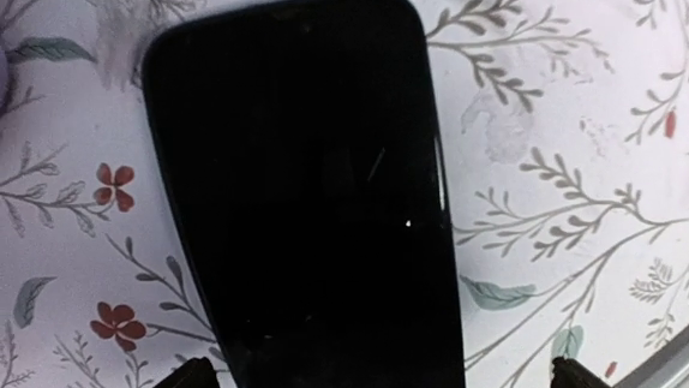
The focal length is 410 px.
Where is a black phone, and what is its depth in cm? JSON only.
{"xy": [292, 109], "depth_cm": 9.7}
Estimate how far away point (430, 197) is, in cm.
10.9
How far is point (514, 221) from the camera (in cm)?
12.1
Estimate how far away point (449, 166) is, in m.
0.114
